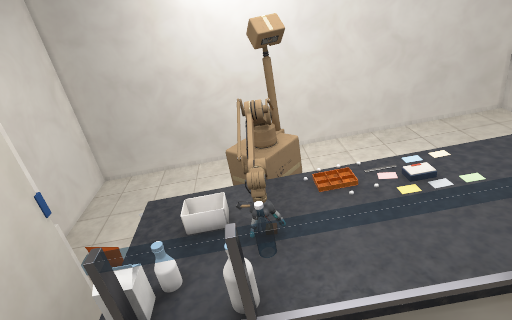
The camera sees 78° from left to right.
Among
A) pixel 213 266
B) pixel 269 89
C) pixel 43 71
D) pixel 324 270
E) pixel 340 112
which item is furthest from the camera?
pixel 340 112

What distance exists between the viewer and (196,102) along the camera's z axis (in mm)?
3737

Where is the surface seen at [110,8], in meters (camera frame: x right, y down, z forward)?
(-1.491, -1.552, 3.240)

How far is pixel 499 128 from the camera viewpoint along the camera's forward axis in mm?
3596

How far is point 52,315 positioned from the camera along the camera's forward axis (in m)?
1.725

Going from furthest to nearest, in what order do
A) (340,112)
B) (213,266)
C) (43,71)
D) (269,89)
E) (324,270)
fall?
(340,112) → (43,71) → (269,89) → (213,266) → (324,270)

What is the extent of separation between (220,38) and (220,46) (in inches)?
3.25

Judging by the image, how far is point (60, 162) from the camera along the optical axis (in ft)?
10.684

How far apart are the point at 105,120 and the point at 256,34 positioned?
2.701 metres

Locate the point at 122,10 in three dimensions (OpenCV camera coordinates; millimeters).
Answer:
(-1375, -1539, 3256)

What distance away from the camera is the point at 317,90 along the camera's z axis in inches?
148.92

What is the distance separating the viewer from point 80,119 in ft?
12.216

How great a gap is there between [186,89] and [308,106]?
4.820 ft

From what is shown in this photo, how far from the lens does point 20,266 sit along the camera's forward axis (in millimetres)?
1572

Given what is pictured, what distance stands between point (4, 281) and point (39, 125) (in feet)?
6.659

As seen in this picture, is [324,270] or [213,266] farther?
[213,266]

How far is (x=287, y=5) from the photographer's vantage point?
3351mm

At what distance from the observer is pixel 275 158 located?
1.871 metres

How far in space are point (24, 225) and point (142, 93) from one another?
2287 mm

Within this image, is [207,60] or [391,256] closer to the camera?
[391,256]

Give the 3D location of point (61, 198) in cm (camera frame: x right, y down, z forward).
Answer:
(-194.7, 38.5, 316.6)

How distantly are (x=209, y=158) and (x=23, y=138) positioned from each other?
1.944 meters

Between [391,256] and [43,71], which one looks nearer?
[391,256]
